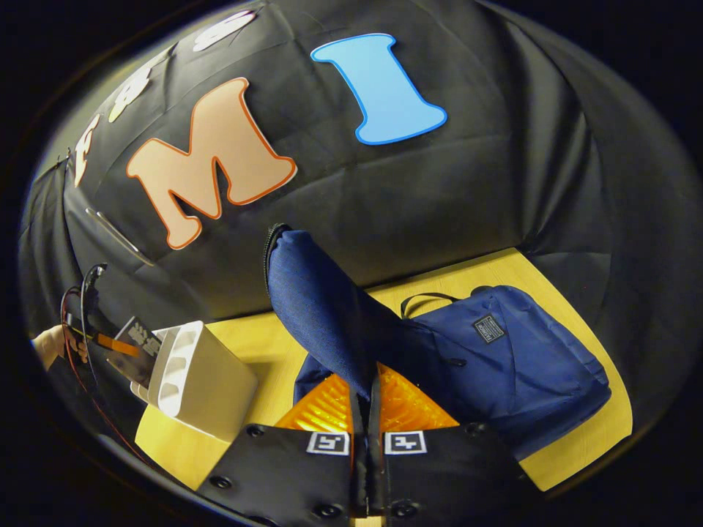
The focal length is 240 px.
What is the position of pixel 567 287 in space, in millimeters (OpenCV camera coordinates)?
(559, 66, 413)

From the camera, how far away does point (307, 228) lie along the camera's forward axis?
0.489 metres

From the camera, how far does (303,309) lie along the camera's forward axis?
0.114 metres

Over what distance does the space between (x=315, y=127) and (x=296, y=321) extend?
1.356ft

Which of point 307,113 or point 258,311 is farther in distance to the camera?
point 258,311

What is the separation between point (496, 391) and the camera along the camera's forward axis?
0.662ft

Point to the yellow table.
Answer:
[581,446]

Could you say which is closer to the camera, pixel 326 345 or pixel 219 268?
pixel 326 345

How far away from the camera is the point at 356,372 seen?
0.108m

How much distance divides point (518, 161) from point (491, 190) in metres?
0.108

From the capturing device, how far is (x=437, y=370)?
25.6 centimetres

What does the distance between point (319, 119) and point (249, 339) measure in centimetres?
67.2

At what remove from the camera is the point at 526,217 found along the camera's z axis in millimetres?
436

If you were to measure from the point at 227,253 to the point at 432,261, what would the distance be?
509 millimetres

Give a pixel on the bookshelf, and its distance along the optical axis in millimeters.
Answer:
(201, 380), 304 millimeters

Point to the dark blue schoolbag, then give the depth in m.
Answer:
[508, 359], 0.232 m

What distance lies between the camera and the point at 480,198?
42.6 centimetres

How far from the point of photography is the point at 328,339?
0.112 metres

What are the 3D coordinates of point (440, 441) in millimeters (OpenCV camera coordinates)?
(29, 70, 54)

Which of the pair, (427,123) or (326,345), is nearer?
(326,345)
